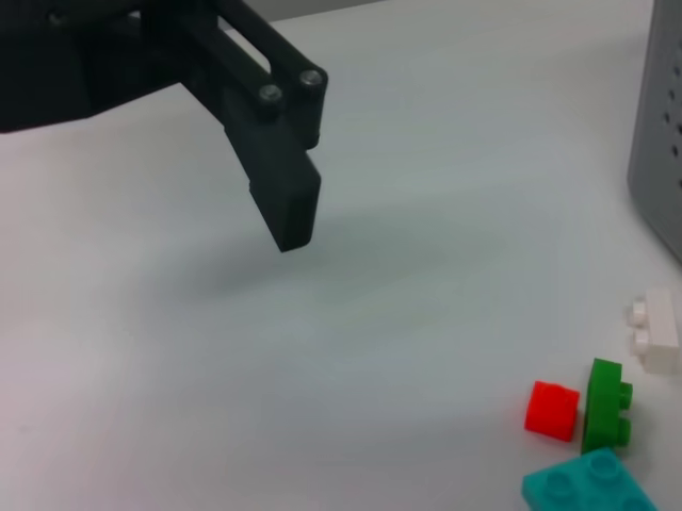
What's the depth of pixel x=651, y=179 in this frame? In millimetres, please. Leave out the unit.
280
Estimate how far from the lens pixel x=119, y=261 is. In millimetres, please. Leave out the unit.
321
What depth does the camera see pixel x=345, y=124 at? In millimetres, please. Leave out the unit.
406
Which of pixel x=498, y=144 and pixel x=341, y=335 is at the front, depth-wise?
pixel x=341, y=335
